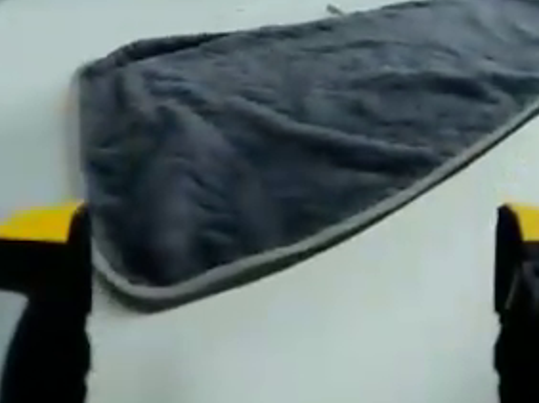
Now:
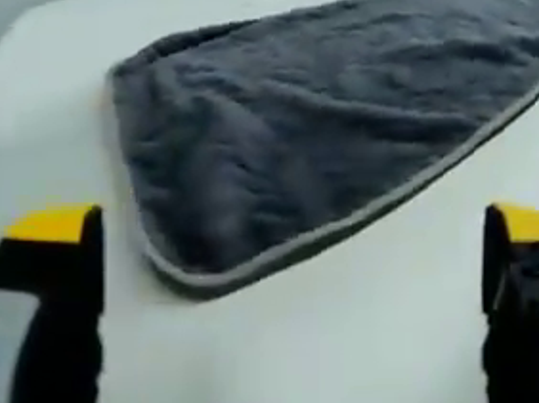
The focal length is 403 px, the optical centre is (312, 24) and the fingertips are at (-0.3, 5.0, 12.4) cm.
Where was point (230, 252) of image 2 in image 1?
[176, 267]
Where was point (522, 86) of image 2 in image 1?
[492, 123]
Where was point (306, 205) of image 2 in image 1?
[256, 227]
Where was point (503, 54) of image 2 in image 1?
[476, 90]
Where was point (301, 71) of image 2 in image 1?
[268, 90]
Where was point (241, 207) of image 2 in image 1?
[192, 223]
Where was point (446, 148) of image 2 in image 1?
[407, 180]
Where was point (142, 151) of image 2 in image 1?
[99, 157]
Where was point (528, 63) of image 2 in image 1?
[499, 101]
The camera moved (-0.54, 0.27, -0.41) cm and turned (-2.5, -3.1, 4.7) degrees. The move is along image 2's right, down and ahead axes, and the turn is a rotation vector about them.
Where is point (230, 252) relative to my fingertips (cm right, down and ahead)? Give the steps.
Same point in image 1: (176, 267)
Lens distortion: too large to triangulate
Depth ≈ 16.7 cm
Right of the camera ≈ -3.9 cm
Down from the camera ≈ 10.9 cm
Offset = (right, down, depth) - fingertips = (-3.9, 10.9, 16.7) - (-0.3, 5.0, 12.4) = (-3.6, 5.9, 4.3) cm
If I closed now, would that point be between the fingertips? no
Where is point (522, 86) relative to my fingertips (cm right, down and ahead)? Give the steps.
Same point in image 1: (492, 123)
Lens distortion: too large to triangulate
Depth ≈ 26.6 cm
Right of the camera ≈ 15.6 cm
Down from the camera ≈ 4.6 cm
Offset = (right, down, depth) - fingertips = (15.6, 4.6, 26.6) - (-0.3, 5.0, 12.4) = (15.9, -0.4, 14.2) cm
If I closed now, would that point be between the fingertips? no
